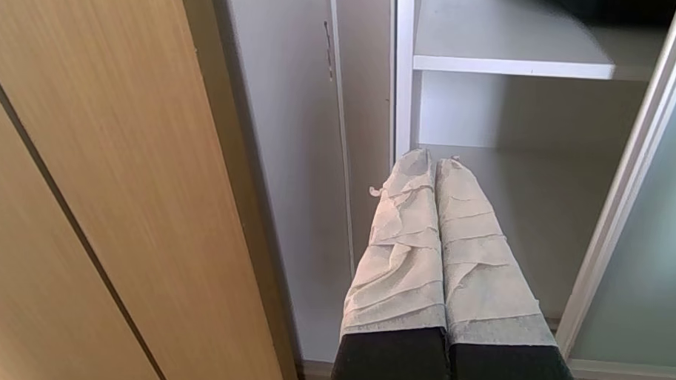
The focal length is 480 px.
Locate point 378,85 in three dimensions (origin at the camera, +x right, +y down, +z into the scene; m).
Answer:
(0.040, -0.100, 0.469)

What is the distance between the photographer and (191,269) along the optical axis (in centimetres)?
52.8

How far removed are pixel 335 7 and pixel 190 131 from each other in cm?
16.1

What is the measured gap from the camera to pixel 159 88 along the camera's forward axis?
39.2 centimetres

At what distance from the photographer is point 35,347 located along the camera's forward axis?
2.132 ft

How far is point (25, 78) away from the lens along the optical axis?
16.62 inches

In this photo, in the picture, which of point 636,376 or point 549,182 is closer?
point 636,376

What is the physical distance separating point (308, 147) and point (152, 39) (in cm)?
19.5

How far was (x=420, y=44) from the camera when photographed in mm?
559

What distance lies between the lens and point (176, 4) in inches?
13.49

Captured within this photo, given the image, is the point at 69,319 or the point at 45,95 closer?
the point at 45,95

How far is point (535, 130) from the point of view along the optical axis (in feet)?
3.364

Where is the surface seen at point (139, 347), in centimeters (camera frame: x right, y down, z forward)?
(-25.1, 20.2, 64.6)

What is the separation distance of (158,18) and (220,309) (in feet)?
1.069

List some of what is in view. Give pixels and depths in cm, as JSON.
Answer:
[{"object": "tan wood-grain panel", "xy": [94, 160], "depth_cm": 46.5}]

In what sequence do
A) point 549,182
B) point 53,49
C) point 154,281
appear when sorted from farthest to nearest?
point 549,182 → point 154,281 → point 53,49

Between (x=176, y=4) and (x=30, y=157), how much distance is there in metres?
0.241

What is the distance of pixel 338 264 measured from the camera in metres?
0.616
